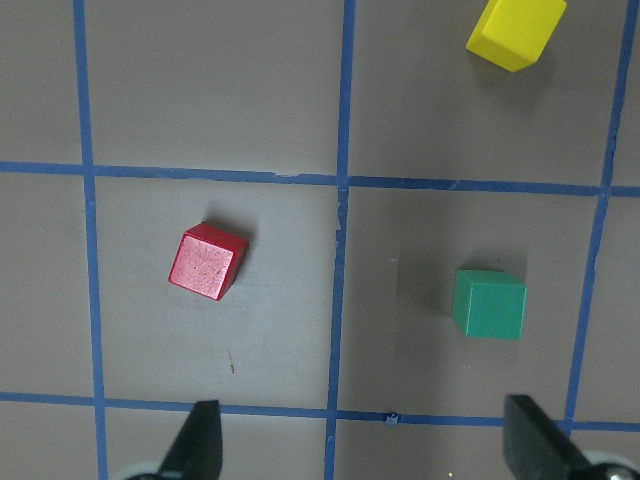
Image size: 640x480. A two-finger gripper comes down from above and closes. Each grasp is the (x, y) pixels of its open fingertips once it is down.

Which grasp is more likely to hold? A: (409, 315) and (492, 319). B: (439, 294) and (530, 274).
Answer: B

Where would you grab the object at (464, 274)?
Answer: [[436, 298], [533, 301]]

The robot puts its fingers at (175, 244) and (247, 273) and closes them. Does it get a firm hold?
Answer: Yes

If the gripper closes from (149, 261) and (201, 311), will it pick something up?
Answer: No

